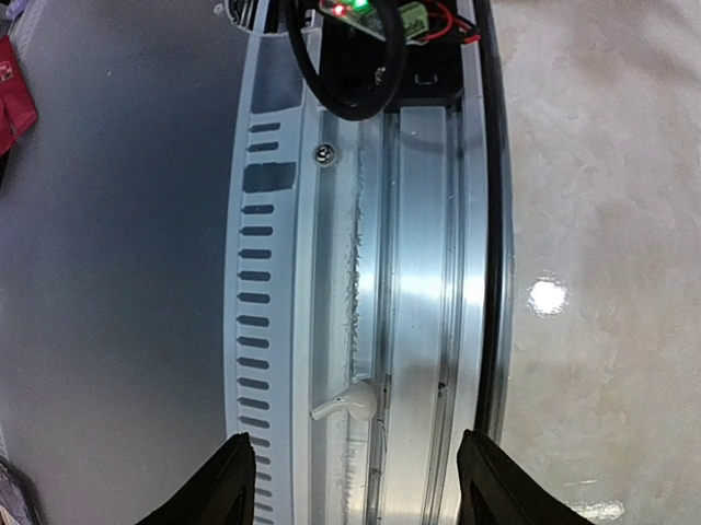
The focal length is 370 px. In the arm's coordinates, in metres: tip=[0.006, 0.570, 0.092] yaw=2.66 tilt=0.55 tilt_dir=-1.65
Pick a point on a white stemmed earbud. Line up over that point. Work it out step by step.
White stemmed earbud: pixel (358, 399)
Going straight down, the gripper lands at: (393, 385)
Error right in the picture ≈ -0.016 m
Error up in the picture ≈ -0.007 m
Picture right, in the arm's axes = (cos(yaw), sin(yaw)) = (cos(2.66), sin(2.66)) = (-0.886, 0.463)
Picture up, in the arm's axes = (-sin(yaw), cos(yaw)) = (-0.463, -0.886)
Move = error right · picture right + error up · picture up = -0.016 · (-0.886, 0.463) + (-0.007) · (-0.463, -0.886) = (0.017, -0.001) m
Target = tip + move = (0.006, 0.570) + (0.017, -0.001) = (0.023, 0.569) m
Length of the move = √(0.017² + (-0.001)²) = 0.017 m
Already lined up (within 0.02 m)? 0.017 < 0.02, so yes
